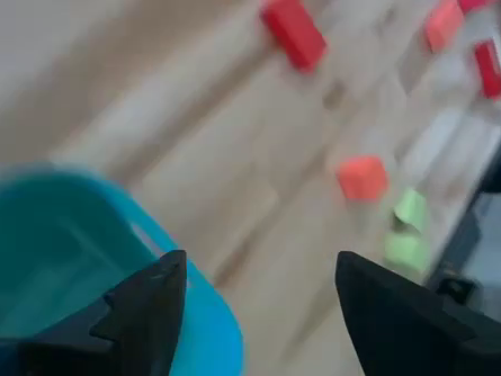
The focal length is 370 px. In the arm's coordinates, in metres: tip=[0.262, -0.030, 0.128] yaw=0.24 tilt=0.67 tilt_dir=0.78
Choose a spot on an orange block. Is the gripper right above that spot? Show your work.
Orange block: at (360, 172)
Spot straight below the gripper: (154, 241)
Gap right in the image: about 0.201 m
Gap up in the image: about 0.043 m
Image right, in the arm's axes = (cos(yaw), sin(yaw)) = (cos(0.24), sin(0.24)) = (0.971, 0.238)
Image up, in the arm's axes = (-sin(yaw), cos(yaw)) = (-0.238, 0.971)
Move = gap right * image right + gap up * image up = 0.201 * (0.971, 0.238) + 0.043 * (-0.238, 0.971) = (0.185, 0.090) m
Goal = tip + move = (0.262, -0.030) + (0.185, 0.090) = (0.447, 0.060) m
Distance to move = sqrt(0.185^2 + 0.090^2) = 0.206 m
Lined up (within 0.02 m)? 0.206 >= 0.02, so no
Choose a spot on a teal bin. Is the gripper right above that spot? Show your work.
Teal bin: at (43, 243)
Spot straight below the gripper: (154, 241)
Gap right in the image: about -0.045 m
Gap up in the image: about -0.003 m
Image right, in the arm's axes = (cos(yaw), sin(yaw)) = (cos(0.24), sin(0.24)) = (0.971, 0.238)
Image up, in the arm's axes = (-sin(yaw), cos(yaw)) = (-0.238, 0.971)
Move = gap right * image right + gap up * image up = -0.045 * (0.971, 0.238) + (-0.003) * (-0.238, 0.971) = (-0.043, -0.014) m
Goal = tip + move = (0.262, -0.030) + (-0.043, -0.014) = (0.219, -0.044) m
Distance to move = sqrt((-0.043)^2 + (-0.014)^2) = 0.045 m
Lined up (within 0.02 m)? 0.045 >= 0.02, so no
